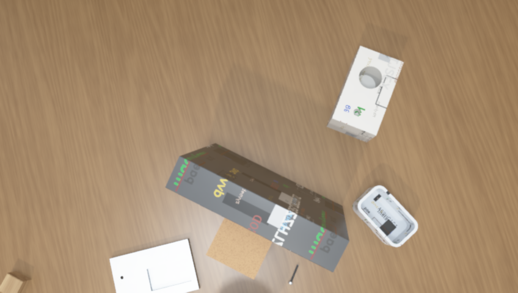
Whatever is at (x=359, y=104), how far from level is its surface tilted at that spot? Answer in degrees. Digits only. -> 0
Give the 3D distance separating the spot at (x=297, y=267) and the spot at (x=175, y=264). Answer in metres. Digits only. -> 0.15
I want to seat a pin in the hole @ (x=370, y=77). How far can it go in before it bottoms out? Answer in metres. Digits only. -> 0.04
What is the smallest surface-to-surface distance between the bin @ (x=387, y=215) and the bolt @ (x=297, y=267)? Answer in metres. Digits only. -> 0.09
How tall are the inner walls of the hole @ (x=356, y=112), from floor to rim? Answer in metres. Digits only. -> 0.01
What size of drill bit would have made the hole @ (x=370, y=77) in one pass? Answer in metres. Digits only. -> 0.03
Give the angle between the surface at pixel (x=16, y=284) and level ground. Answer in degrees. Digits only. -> 0
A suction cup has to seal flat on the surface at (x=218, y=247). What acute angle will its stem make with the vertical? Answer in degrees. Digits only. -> 0
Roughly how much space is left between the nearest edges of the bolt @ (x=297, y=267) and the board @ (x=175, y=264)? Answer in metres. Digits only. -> 0.11
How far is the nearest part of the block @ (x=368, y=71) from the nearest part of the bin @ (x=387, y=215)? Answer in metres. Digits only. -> 0.06
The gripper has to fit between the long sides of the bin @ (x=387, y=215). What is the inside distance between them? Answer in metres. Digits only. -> 0.03
